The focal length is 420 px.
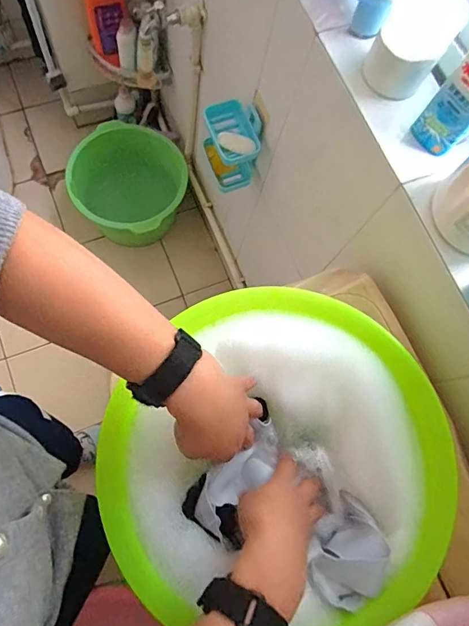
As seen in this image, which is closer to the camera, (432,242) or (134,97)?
(432,242)

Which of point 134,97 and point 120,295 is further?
point 134,97

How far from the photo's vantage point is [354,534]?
467 millimetres

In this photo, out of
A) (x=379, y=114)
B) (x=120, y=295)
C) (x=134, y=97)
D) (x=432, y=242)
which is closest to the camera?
(x=120, y=295)

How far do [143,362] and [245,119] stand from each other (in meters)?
0.695

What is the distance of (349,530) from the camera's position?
47.5cm

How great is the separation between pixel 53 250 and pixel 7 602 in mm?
215

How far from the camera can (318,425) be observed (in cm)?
49.8

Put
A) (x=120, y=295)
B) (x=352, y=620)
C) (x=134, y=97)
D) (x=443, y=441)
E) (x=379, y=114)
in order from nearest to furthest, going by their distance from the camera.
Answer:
(x=120, y=295), (x=352, y=620), (x=443, y=441), (x=379, y=114), (x=134, y=97)

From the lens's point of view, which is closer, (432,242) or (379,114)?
(432,242)

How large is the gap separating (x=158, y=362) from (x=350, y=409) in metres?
0.269

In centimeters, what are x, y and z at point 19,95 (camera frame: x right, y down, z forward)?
(-76.7, -77.3, 149.1)

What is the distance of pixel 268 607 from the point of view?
1.061 ft

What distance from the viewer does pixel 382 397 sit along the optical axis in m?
0.480

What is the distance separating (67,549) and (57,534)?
0.018 m

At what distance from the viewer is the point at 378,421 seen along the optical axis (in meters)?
0.481

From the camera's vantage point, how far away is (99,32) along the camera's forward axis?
1.153 metres

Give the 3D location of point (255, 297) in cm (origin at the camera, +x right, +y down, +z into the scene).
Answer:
(2.4, -1.8, 48.8)

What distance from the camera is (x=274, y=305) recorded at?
48.9cm

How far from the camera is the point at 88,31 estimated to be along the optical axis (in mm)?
1184

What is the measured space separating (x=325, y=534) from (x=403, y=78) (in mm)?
563

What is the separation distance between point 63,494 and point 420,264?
1.689 feet

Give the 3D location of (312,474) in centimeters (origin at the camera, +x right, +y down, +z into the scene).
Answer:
(8.9, 18.4, 48.3)
